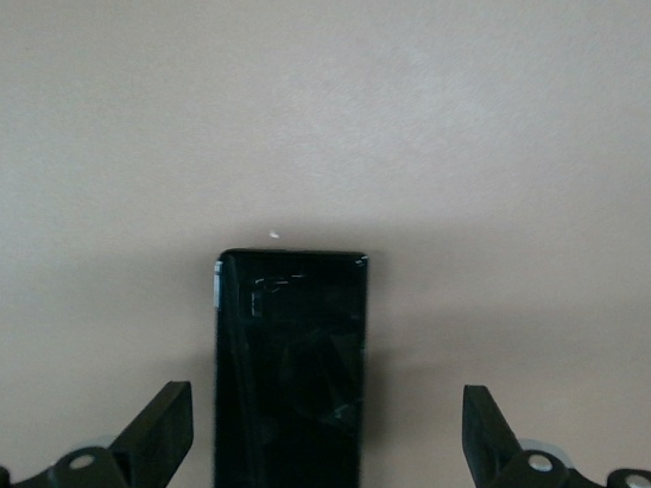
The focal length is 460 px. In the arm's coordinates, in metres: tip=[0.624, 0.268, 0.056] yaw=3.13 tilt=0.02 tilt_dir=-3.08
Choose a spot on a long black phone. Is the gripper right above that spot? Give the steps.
Long black phone: pixel (291, 376)
Where the gripper would land: (333, 344)
Gap right in the image: about -0.020 m
Gap up in the image: about -0.014 m
Image right, in the arm's axes = (cos(yaw), sin(yaw)) = (cos(3.13), sin(3.13)) = (-1.000, 0.012)
Image up, in the arm's axes = (-sin(yaw), cos(yaw)) = (-0.012, -1.000)
Move = gap right * image right + gap up * image up = -0.020 * (-1.000, 0.012) + (-0.014) * (-0.012, -1.000) = (0.020, 0.014) m
New position = tip + move = (0.624, 0.268) + (0.020, 0.014) = (0.644, 0.282) m
Distance to move = sqrt(0.020^2 + 0.014^2) = 0.024 m
Lined up (within 0.02 m)? 0.024 >= 0.02, so no
